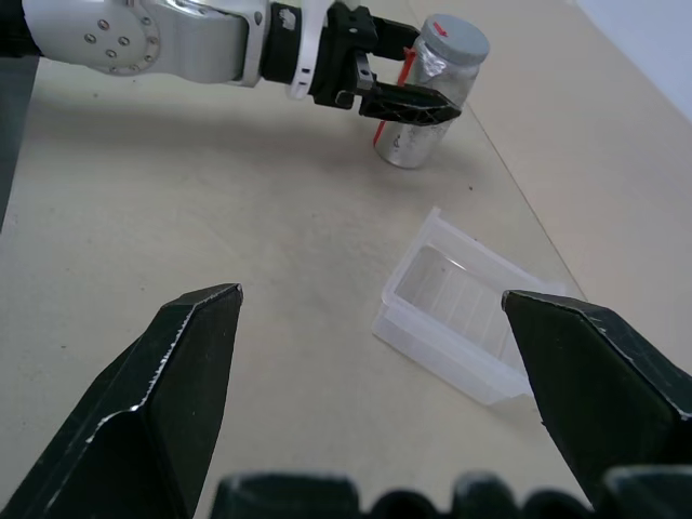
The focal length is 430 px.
1. Is the spot at 433,340 farther from the camera than the spot at 502,173?
no
2. Check whether the spot at 500,147 lies at a greater depth than the spot at 446,362.
yes
3. In this picture, how far from the camera is the spot at 84,212?
Roughly 28.1 cm.
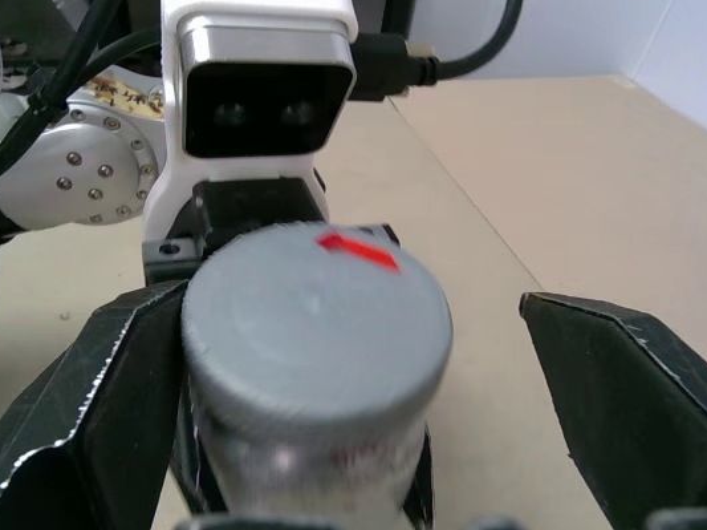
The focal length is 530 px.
4. Is the spot at 287,373 farther from the camera than the spot at 332,96?
no
5. Check whether the spot at 610,505 lies at a greater depth than the spot at 154,206.
no
6. In this picture, how far from the camera is the spot at 348,494?
Roughly 8.7 cm.
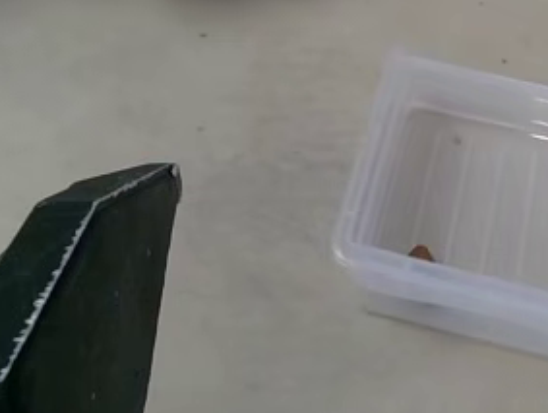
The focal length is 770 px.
7. Is the spot at 97,254 farther from the camera than the spot at 281,326?
no
8. In this picture, how far from the camera is the spot at 57,130?
Roughly 32.6 cm.
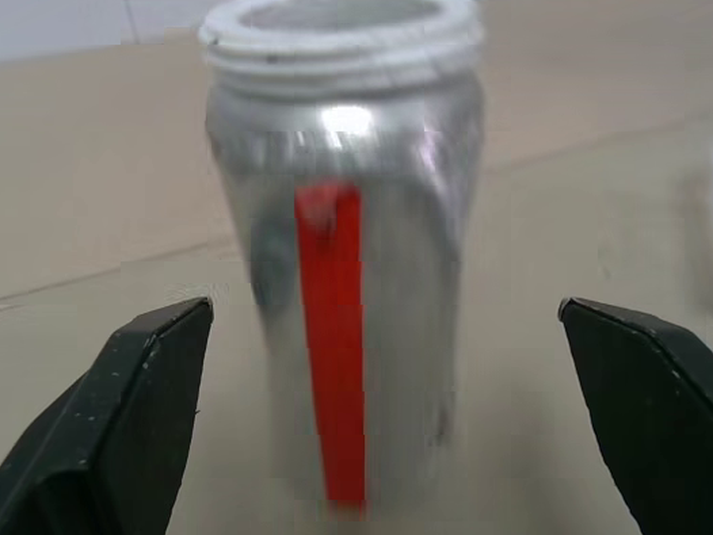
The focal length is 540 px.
9. In this picture, how far from the camera is the spot at 246,134?
Roughly 7.5 cm.
